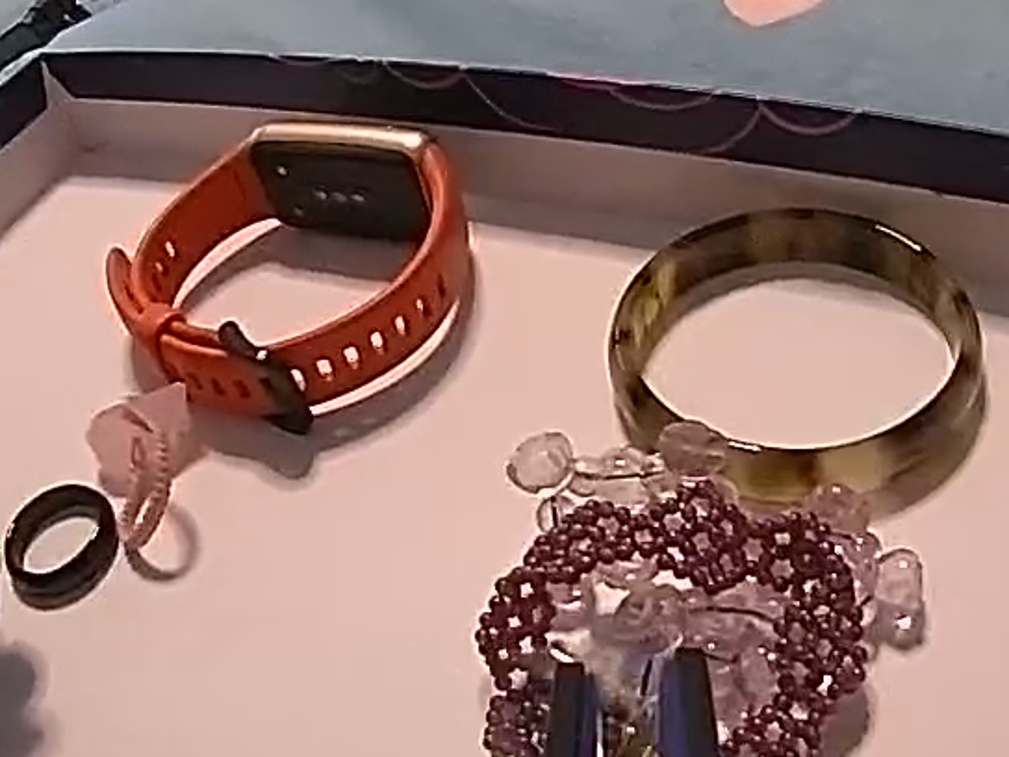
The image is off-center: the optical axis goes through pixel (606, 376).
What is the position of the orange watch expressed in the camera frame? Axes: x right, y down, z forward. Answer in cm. (-6.2, -4.9, 21.9)
